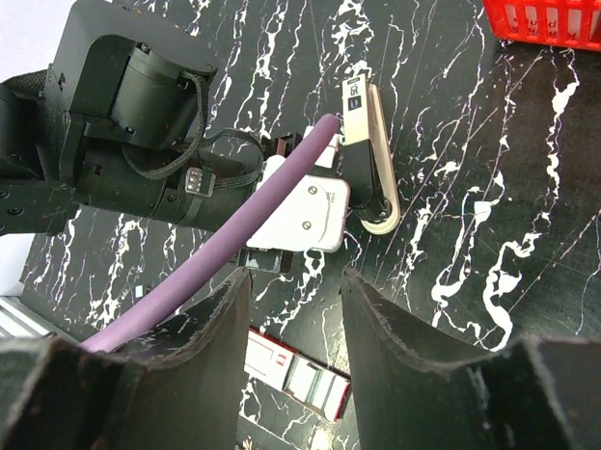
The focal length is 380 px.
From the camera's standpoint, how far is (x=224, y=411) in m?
0.091

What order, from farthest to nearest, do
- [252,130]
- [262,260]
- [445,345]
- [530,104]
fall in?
[252,130] > [530,104] > [262,260] > [445,345]

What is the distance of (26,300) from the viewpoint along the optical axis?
0.628 metres

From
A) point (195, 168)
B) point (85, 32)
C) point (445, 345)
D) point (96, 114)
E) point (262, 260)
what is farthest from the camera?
point (262, 260)

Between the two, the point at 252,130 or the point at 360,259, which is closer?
the point at 360,259

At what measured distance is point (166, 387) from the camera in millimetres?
50

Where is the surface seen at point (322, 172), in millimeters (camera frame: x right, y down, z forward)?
(13, -30, 217)

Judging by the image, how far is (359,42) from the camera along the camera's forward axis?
1.346 feet

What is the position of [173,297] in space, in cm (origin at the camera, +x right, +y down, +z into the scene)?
(-3.3, 1.9, 9.8)

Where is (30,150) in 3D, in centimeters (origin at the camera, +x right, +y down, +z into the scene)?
(-14.0, -3.9, 19.5)

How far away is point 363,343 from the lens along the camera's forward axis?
4.15 inches

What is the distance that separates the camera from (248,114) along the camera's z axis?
46.7 cm

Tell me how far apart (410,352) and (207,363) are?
0.039m

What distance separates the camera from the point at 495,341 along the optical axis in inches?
11.49

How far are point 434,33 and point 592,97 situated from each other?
0.500ft

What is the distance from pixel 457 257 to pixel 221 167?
0.680 ft

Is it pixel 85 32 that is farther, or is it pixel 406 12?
pixel 406 12

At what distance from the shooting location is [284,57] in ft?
1.502

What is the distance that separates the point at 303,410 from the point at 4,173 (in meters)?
0.304

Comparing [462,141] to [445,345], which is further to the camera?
[462,141]

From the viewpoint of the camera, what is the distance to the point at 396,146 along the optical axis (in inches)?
14.38

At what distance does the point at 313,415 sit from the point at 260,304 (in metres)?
0.121

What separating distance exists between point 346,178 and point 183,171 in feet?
0.450
